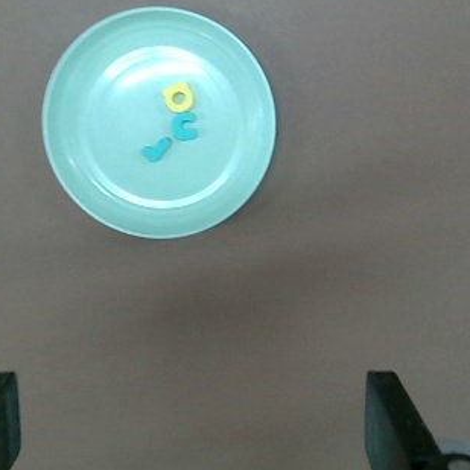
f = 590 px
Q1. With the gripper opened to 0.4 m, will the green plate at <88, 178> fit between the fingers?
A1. yes

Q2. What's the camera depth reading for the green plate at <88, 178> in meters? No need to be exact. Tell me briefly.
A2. 0.52 m or so.

